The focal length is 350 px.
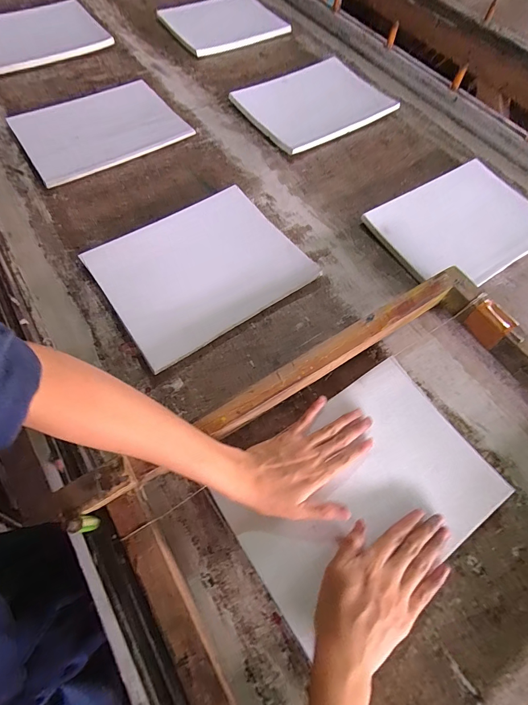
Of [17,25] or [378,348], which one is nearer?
[378,348]

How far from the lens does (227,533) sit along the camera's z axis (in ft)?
1.204

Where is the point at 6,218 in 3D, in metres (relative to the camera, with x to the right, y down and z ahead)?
(-0.405, -0.211, 0.550)

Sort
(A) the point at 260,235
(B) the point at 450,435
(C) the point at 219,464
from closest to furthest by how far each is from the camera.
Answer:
(C) the point at 219,464 < (B) the point at 450,435 < (A) the point at 260,235

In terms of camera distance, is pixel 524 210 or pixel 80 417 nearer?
pixel 80 417

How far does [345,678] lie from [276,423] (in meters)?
0.230

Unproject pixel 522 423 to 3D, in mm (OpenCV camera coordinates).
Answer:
(318, 88, 432)

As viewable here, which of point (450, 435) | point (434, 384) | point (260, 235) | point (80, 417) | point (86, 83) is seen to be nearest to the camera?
point (80, 417)

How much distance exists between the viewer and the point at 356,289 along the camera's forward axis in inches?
20.27

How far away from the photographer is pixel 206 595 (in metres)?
0.346

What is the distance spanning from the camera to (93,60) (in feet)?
2.463

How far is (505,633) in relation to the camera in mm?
338

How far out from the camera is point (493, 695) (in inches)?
12.53

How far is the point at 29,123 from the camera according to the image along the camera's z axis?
24.65 inches

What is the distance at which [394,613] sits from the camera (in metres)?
0.313

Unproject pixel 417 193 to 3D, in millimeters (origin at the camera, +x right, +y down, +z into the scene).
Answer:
(259, -268, 591)

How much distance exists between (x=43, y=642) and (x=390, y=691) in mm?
316

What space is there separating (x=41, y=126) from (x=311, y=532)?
2.578 ft

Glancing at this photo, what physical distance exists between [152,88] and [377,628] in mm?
930

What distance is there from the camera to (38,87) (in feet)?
2.290

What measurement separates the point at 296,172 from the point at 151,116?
0.981ft

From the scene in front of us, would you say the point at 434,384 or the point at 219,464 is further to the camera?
the point at 434,384

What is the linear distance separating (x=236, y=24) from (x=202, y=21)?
0.273ft
